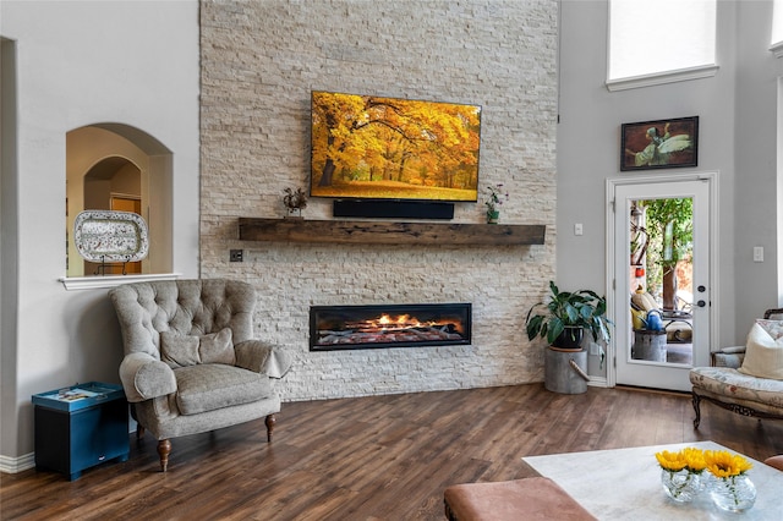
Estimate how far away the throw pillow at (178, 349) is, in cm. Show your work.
Edges: (160, 349), (199, 349)
Actual size ≈ 27.4 cm
Size in the image = 199 − 160 = 39 px
Focal length ≈ 560 px
Depth = focal length × actual size / size in the image = 560 × 27.4 / 39 = 393.4 cm
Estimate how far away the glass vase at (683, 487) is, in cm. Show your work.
Edges: (662, 485), (701, 485)
Actual size ≈ 15.5 cm
Size in the image = 701 − 662 = 39 px
Depth = focal length × actual size / size in the image = 560 × 15.5 / 39 = 222.6 cm
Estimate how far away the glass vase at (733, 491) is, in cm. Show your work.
Edges: (710, 493), (756, 493)
Actual size ≈ 17.4 cm
Size in the image = 756 − 710 = 46 px
Depth = focal length × actual size / size in the image = 560 × 17.4 / 46 = 211.8 cm
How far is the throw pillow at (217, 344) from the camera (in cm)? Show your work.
Edges: (225, 328), (225, 364)
Actual size ≈ 26.6 cm
Size in the image = 364 − 328 = 36 px
Depth = focal length × actual size / size in the image = 560 × 26.6 / 36 = 413.8 cm
